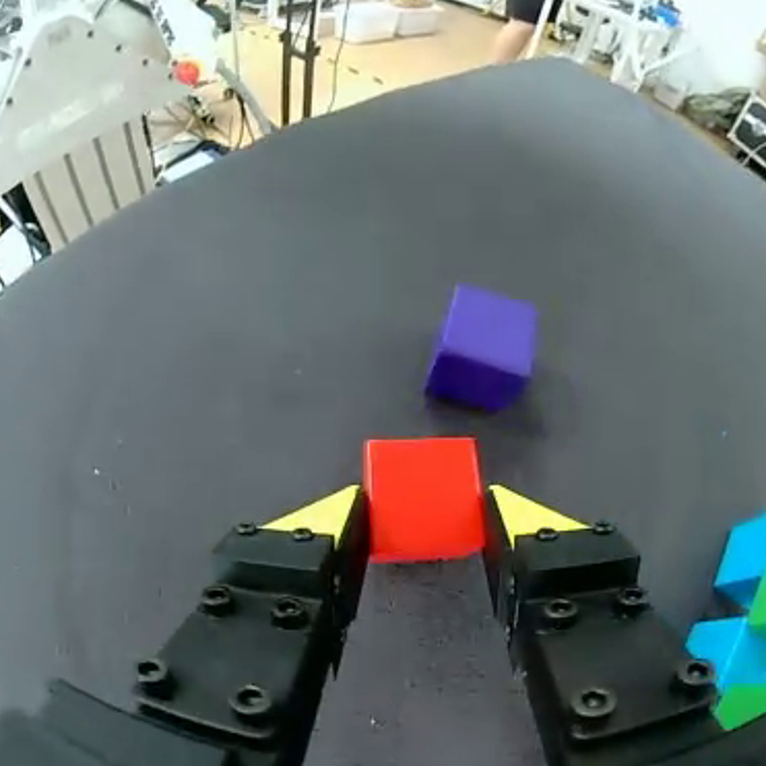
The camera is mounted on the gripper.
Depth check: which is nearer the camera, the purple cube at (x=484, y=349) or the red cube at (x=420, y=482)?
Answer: It looks like the red cube is nearer.
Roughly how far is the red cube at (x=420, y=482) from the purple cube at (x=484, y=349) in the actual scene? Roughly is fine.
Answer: 5 cm or so.
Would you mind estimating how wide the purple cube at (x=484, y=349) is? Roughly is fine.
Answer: Best guess: 3 cm.
